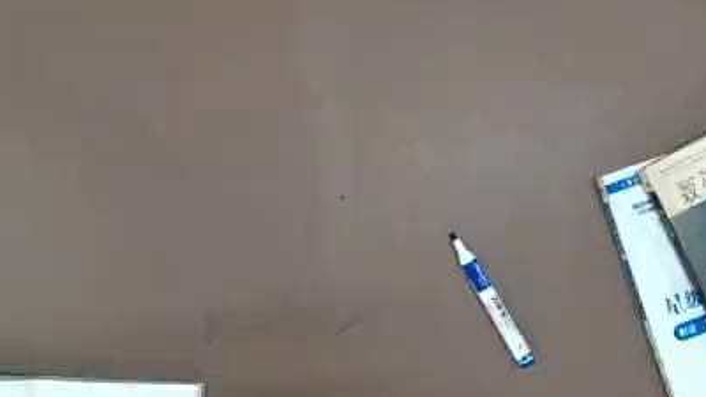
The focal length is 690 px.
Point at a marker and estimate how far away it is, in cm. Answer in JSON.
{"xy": [523, 355], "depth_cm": 61.4}
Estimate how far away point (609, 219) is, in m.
0.623
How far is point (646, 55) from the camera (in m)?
0.629
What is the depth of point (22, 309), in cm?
61.4
